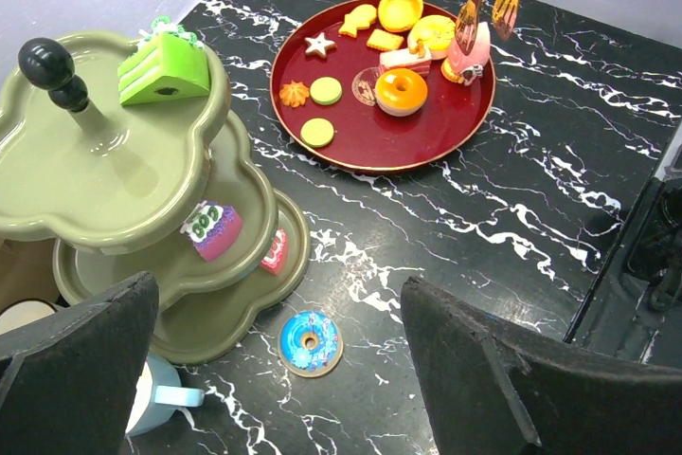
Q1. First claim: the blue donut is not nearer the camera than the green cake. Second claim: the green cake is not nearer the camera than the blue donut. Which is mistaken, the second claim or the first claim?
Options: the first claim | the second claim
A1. the second claim

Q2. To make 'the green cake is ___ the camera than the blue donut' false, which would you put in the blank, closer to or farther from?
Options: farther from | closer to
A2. farther from

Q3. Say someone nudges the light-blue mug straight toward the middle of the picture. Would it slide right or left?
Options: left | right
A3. right

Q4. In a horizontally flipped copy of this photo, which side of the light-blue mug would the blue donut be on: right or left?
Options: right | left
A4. left

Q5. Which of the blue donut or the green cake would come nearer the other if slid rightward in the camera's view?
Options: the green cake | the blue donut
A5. the green cake

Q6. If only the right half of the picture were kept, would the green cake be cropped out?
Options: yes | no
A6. yes

